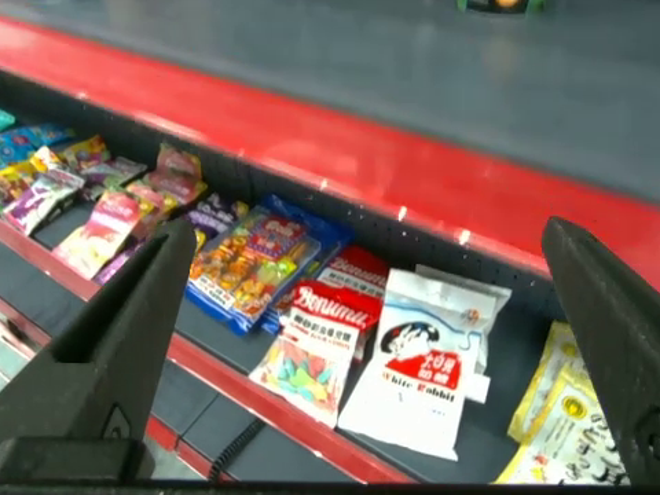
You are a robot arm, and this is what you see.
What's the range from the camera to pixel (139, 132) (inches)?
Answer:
approximately 36.5 in
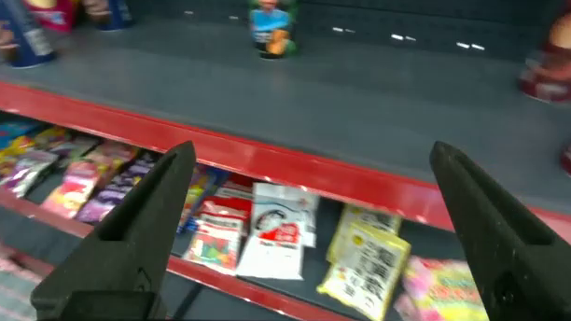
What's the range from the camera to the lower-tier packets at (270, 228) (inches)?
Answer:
approximately 27.2 in
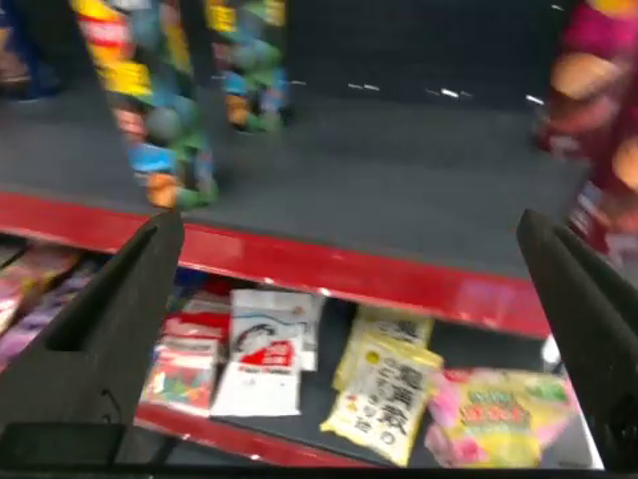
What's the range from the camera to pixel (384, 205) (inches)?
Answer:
approximately 15.7 in
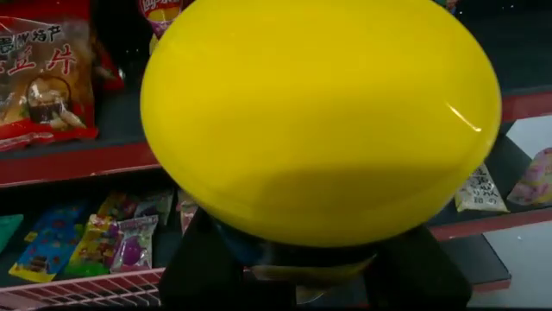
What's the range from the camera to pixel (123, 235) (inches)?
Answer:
approximately 29.1 in
